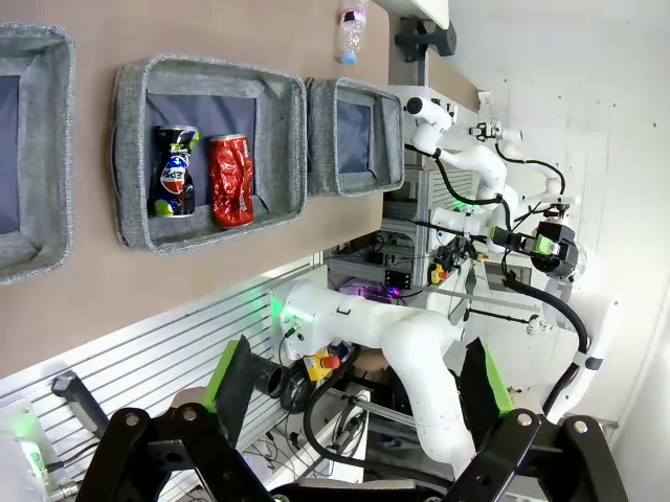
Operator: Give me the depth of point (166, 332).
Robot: 25.7 inches.
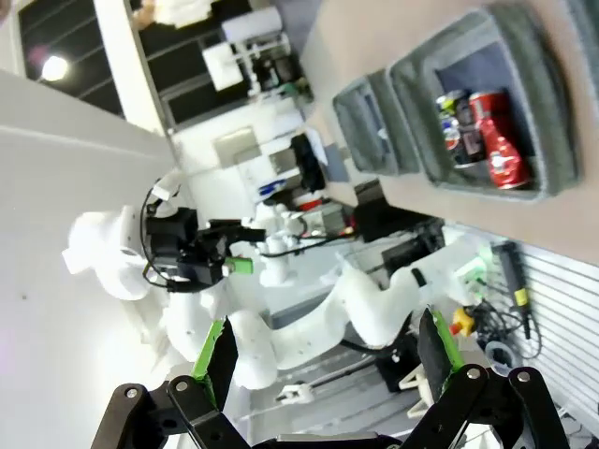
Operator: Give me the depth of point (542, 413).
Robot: 2.6 inches.
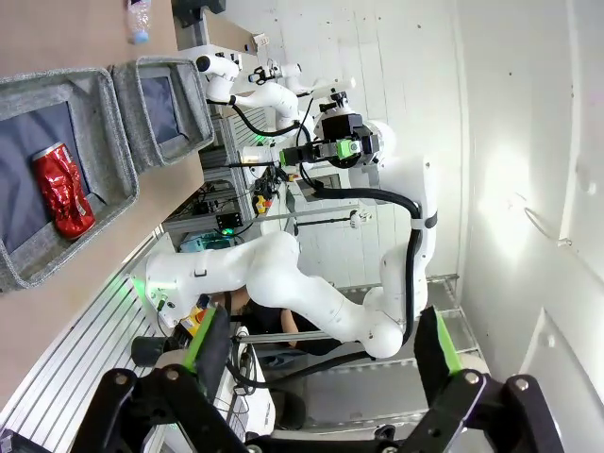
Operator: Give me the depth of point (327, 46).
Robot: 122.5 inches.
